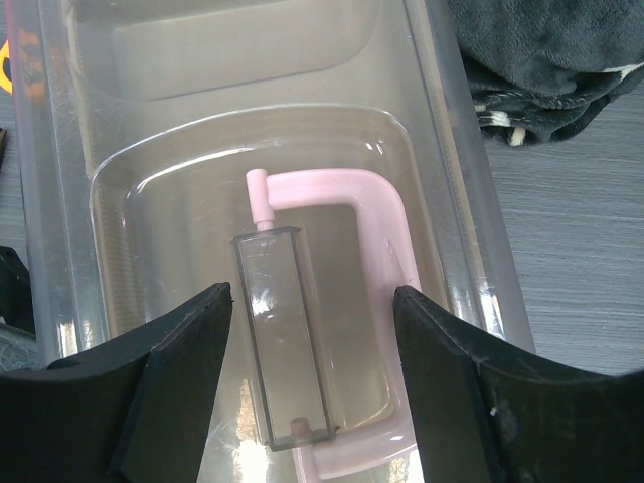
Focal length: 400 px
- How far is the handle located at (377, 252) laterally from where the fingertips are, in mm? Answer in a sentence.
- To line the gripper up with the handle located at (377, 252), it needs to move 24 mm to the right.
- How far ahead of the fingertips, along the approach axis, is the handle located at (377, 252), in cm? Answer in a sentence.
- In the gripper's forward direction, the gap from the tips to the handle located at (377, 252) measures 1 cm.
